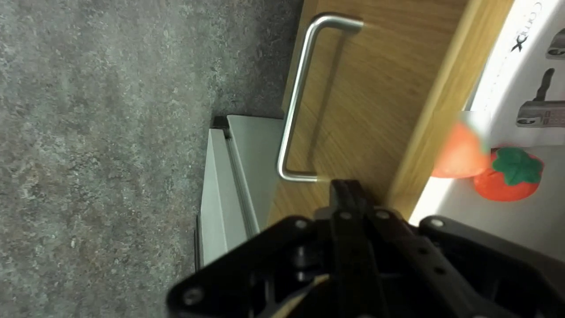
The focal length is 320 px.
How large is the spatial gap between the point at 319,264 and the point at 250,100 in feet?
3.068

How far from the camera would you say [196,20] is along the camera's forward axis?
0.882m

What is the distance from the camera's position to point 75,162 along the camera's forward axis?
1.006m

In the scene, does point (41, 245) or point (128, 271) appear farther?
point (128, 271)

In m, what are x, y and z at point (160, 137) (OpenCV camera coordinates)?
(-0.388, -0.069, 1.023)

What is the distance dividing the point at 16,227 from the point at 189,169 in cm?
58.8

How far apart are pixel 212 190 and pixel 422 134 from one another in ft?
2.198

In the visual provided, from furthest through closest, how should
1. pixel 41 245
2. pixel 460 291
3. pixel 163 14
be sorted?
1. pixel 41 245
2. pixel 163 14
3. pixel 460 291

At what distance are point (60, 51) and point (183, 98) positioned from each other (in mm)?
326

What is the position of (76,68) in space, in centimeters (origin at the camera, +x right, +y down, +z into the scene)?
(-56.0, -24.7, 87.8)

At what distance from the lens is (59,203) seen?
1.059 m

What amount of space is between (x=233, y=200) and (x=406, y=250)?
0.548 m

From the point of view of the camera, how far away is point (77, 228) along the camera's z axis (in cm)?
111.4

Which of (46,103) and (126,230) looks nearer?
(46,103)

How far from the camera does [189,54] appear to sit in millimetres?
921

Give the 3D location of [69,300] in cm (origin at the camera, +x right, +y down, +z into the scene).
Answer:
(-82.6, 54.7, 125.3)

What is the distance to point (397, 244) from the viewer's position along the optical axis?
102 mm

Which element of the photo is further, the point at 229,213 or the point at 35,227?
the point at 35,227

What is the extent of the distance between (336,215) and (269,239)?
0.101 ft

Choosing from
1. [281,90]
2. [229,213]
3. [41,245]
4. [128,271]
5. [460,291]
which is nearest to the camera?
[460,291]

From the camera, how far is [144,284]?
130.1cm

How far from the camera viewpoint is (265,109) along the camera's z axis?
105.1 centimetres

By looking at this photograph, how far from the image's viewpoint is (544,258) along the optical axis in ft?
0.328
